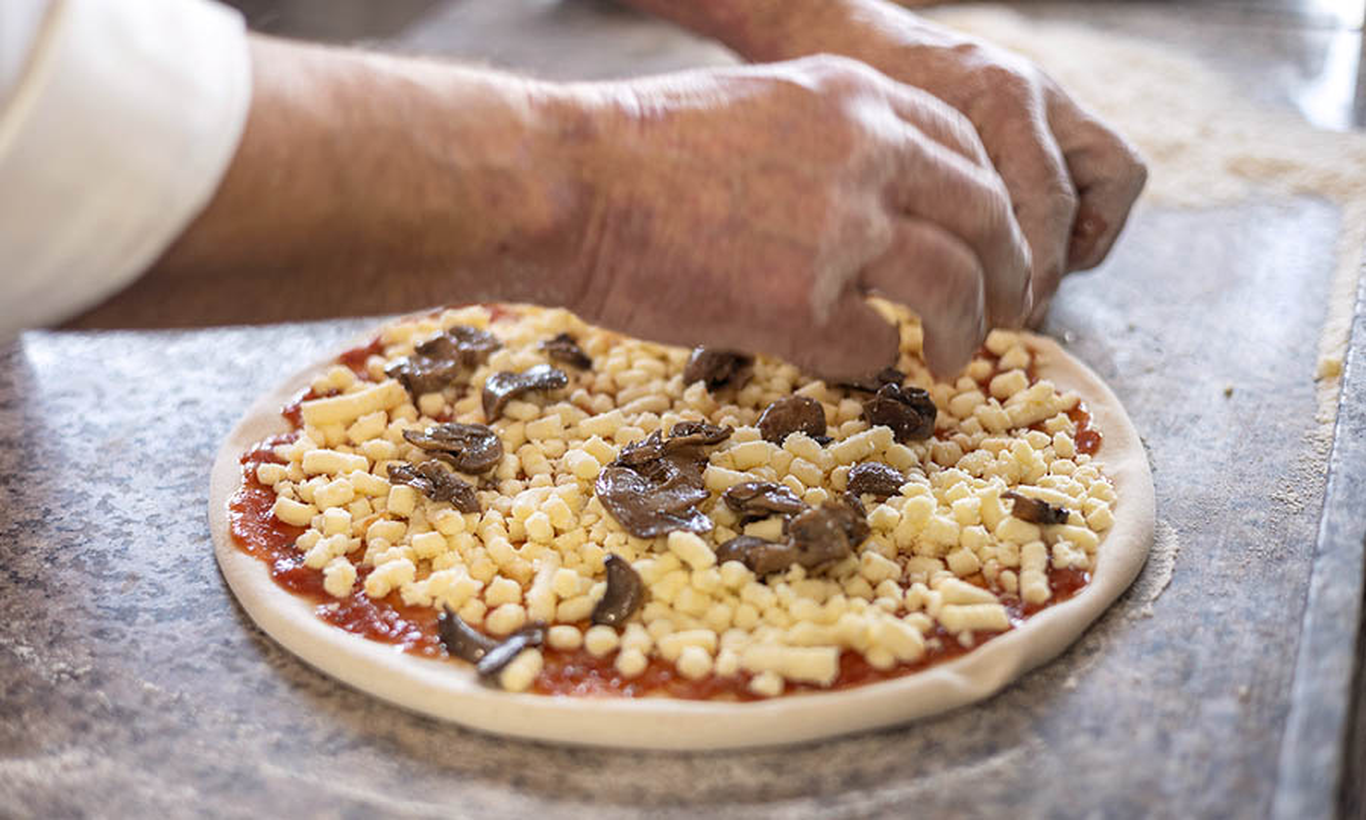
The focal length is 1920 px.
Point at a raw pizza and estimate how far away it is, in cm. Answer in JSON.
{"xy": [673, 532], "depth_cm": 61.6}
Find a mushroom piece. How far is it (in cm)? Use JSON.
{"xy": [802, 541], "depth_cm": 60.3}
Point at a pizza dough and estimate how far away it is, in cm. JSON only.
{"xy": [695, 714], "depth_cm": 55.9}
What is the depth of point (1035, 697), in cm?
58.1
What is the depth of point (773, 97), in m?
0.578
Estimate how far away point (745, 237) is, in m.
0.568
